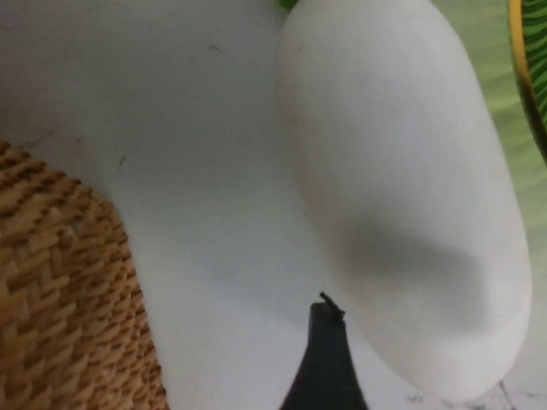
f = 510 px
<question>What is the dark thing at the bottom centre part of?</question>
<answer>Gripper</answer>
<question>In this photo, does the spot at pixel (118, 76) lie less than 7.3 centimeters from the point the shot was taken from? True or false?</question>
<answer>false</answer>
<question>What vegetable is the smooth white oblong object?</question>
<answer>Radish</answer>
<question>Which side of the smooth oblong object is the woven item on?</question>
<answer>Left</answer>
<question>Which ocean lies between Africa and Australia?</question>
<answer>The Indian Ocean lies between Africa and Australia.</answer>
